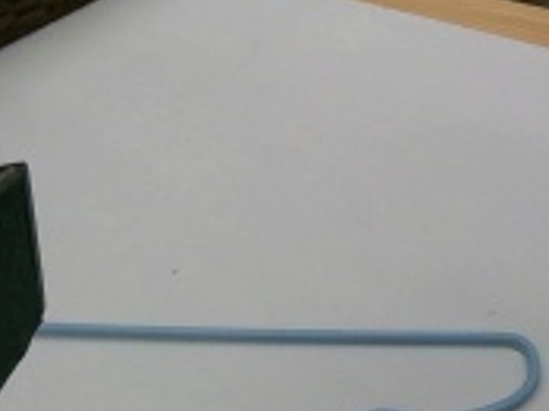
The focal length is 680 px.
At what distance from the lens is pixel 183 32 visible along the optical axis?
488 millimetres

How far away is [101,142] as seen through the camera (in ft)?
1.29

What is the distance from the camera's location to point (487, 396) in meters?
0.25

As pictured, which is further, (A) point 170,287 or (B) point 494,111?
(B) point 494,111

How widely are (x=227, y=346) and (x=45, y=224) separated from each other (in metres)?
0.13

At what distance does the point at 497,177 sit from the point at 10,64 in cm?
33.7

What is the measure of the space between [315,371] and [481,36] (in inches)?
11.02

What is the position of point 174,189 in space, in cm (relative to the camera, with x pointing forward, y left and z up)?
(35.7, 5.2, 0.9)

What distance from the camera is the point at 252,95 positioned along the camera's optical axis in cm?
41.8

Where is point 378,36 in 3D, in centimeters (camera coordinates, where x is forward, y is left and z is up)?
(45.6, -7.1, 11.6)

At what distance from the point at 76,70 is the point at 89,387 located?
0.26 meters

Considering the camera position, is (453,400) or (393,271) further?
(393,271)

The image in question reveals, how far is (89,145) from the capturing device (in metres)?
0.39

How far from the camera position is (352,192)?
0.34m

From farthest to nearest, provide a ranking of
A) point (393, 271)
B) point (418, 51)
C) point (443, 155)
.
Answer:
point (418, 51)
point (443, 155)
point (393, 271)

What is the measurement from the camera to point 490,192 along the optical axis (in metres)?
0.33

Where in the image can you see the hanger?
(340, 337)

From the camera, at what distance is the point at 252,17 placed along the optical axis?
19.49 inches
